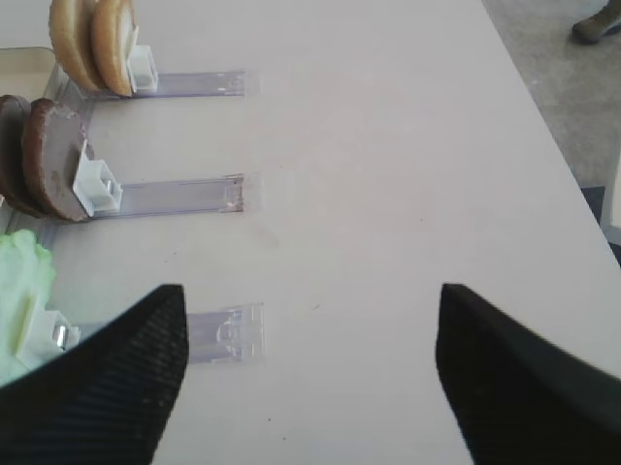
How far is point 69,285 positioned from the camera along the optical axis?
0.35 m

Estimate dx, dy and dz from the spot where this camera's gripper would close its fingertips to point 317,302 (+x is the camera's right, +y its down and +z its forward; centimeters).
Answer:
(0.4, 3.7, 22.0)

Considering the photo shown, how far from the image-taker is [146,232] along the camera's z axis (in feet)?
1.24

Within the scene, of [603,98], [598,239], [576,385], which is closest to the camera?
[576,385]

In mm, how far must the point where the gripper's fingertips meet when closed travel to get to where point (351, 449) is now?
199

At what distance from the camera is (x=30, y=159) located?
0.31 m

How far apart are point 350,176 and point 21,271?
0.830 ft

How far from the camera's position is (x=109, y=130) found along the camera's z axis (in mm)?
446

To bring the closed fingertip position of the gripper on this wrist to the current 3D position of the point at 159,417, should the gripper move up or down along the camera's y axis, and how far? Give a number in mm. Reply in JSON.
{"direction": "down", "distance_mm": 18}

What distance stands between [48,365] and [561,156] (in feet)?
1.46

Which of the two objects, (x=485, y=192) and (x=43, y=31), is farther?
(x=43, y=31)

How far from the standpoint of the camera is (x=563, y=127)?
1.78 meters

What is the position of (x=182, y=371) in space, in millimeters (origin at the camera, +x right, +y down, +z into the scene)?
(-32, 38, 118)

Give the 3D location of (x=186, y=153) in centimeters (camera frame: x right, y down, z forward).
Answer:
(-11.5, -5.8, 43.0)

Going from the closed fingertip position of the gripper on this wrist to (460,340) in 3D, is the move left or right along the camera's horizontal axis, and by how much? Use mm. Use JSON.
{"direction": "right", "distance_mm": 33}

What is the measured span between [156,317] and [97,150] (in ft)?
1.24

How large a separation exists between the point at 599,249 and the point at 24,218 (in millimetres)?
455

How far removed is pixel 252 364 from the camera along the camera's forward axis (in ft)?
1.03

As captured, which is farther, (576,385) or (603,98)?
(603,98)

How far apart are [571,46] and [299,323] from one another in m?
2.27

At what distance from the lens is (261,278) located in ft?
1.16

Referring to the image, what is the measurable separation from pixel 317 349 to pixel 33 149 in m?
0.23

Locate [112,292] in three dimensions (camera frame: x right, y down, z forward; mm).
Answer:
(-146, 55, 346)

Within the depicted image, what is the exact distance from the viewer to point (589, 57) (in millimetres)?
2055

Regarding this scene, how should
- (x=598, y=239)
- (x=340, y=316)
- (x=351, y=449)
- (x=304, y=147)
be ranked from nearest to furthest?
1. (x=351, y=449)
2. (x=340, y=316)
3. (x=598, y=239)
4. (x=304, y=147)

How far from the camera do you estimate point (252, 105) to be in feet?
1.54

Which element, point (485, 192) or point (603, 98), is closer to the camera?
point (485, 192)
